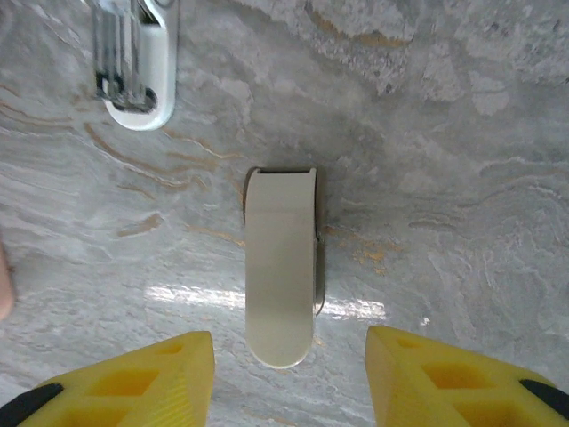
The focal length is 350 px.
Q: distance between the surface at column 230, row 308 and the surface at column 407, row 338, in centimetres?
9 centimetres
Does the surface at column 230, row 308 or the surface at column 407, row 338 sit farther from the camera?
the surface at column 230, row 308
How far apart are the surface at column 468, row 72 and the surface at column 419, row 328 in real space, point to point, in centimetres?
10 centimetres
